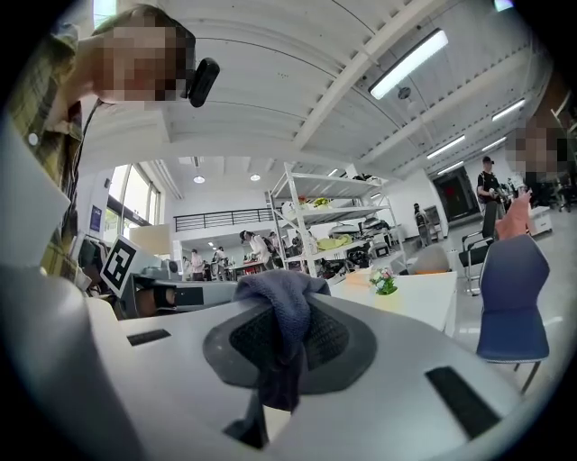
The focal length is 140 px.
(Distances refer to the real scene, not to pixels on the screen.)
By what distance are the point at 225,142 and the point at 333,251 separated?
2050mm

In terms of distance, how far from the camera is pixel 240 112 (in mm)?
1458

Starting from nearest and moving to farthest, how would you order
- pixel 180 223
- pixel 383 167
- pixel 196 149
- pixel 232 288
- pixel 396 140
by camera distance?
pixel 232 288 → pixel 196 149 → pixel 396 140 → pixel 383 167 → pixel 180 223

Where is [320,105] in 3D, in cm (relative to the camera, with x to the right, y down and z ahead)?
(37.2, -162.1, 146.9)

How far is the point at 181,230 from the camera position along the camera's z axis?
5.821m

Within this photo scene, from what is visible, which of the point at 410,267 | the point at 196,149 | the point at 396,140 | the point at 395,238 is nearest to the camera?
the point at 410,267

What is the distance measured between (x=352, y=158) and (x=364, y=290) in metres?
3.212

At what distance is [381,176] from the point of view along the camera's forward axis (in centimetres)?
363.7

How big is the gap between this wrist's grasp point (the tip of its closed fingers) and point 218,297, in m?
0.077

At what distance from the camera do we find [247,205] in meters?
7.399

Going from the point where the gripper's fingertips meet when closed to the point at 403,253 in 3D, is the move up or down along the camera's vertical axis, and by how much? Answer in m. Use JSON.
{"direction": "down", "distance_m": 0.444}

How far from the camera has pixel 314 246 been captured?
1282 millimetres

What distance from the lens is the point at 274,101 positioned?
55.59 inches

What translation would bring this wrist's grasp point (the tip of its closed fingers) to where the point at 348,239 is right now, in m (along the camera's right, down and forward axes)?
(0.642, 0.112, 1.382)

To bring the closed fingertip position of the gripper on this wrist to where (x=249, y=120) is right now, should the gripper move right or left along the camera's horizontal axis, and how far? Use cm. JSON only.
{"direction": "left", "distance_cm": 62.5}

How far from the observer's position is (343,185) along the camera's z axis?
6.315ft

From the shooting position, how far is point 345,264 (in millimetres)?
1606

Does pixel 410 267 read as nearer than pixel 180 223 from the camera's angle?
Yes

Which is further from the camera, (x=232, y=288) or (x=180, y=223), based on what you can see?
(x=180, y=223)

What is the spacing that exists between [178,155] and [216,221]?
5786 millimetres

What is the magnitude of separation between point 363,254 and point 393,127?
266.7 cm

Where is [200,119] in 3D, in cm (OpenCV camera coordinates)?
(-124.4, -143.5, 134.3)

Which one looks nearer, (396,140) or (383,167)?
(396,140)

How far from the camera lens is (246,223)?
7217 mm

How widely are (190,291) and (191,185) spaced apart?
8064mm

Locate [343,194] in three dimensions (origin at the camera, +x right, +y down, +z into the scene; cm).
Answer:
(90.0, -56.7, 233.1)

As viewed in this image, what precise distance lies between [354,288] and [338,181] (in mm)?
1367
